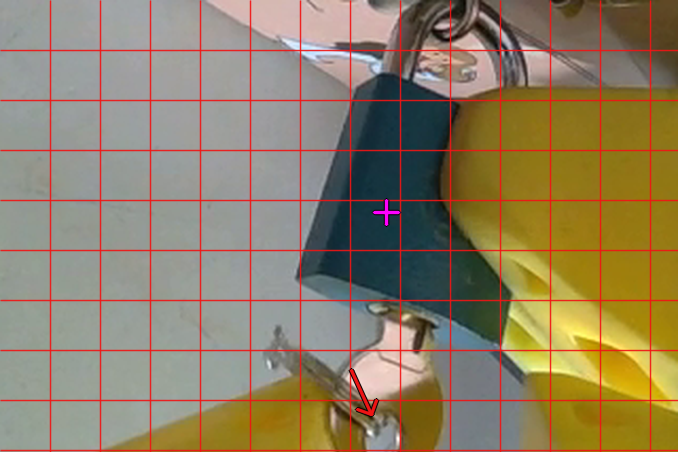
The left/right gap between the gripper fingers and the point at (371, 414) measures 6 millimetres to the left.
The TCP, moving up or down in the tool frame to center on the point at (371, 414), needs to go 4 millimetres up.
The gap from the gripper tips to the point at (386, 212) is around 24 millimetres.
